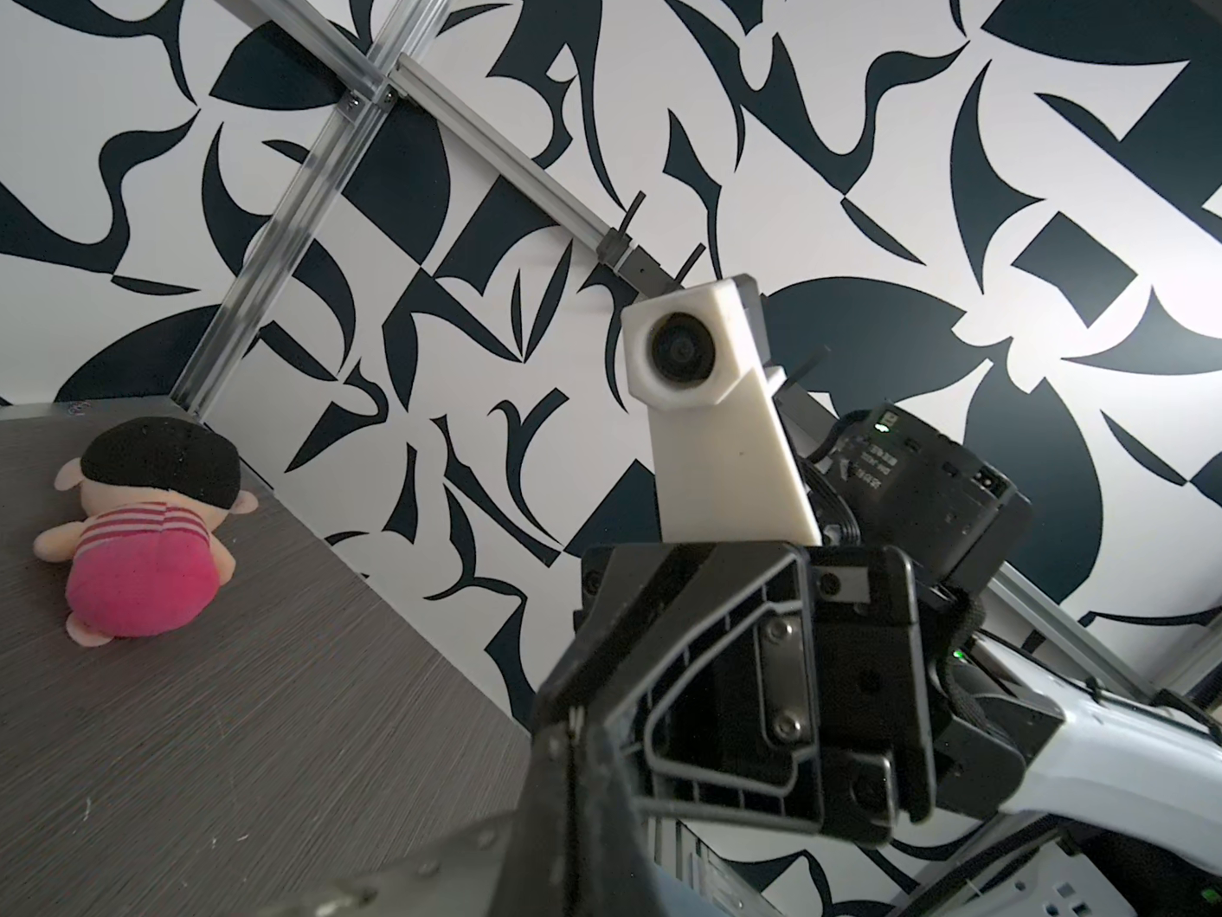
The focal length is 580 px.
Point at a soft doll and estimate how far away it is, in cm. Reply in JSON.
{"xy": [158, 471], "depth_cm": 46.9}
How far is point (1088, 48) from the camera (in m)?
0.549
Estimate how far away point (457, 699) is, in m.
0.612
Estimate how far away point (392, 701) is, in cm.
55.1
